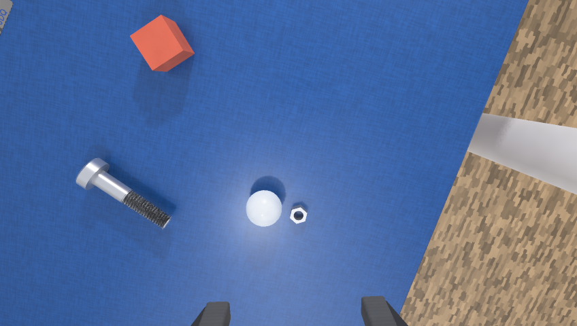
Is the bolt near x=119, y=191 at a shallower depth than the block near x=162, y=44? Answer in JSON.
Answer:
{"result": false}
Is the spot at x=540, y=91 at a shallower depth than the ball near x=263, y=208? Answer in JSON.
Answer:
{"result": false}
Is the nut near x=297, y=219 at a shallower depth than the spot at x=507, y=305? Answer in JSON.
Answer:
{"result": true}
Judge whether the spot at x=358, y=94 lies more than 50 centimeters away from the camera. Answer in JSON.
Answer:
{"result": false}
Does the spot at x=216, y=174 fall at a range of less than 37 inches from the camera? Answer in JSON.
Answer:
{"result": true}
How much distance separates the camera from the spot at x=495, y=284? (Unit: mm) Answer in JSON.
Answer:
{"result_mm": 1173}
